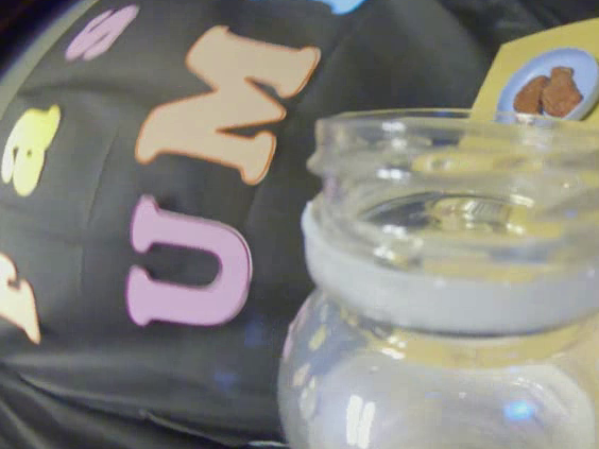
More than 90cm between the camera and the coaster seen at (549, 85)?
No.
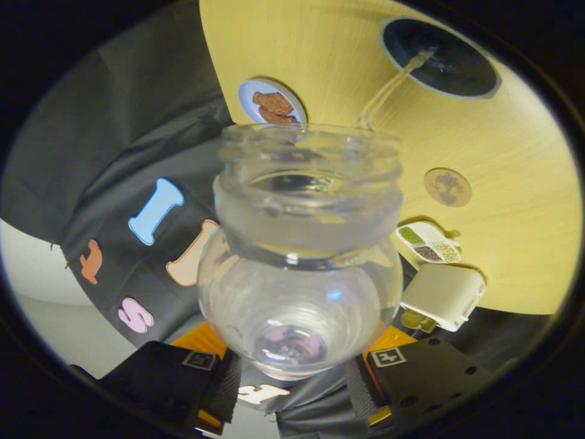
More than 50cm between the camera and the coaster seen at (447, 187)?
No.
